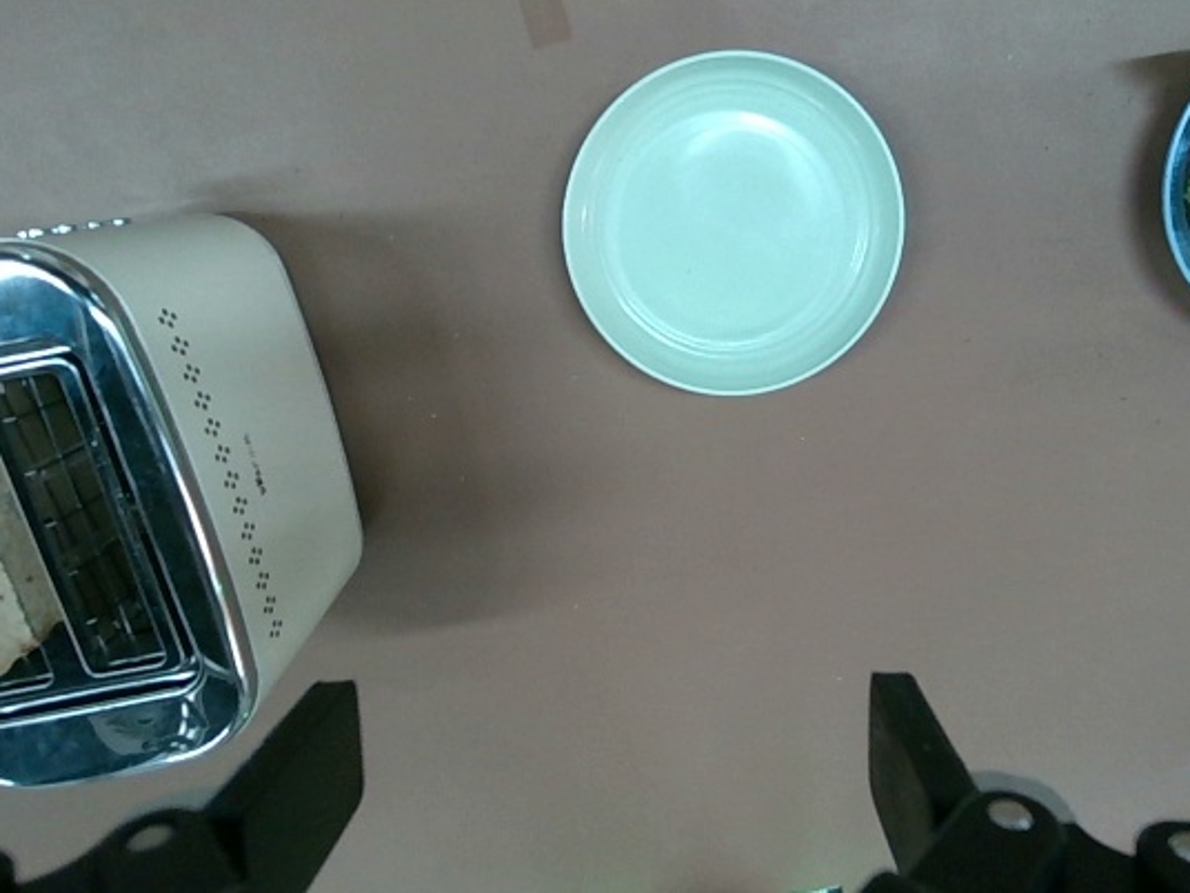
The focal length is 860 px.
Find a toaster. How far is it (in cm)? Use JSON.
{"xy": [147, 420], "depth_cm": 35.8}
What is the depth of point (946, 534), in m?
0.577
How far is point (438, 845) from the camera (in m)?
0.626
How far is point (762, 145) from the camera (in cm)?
50.3
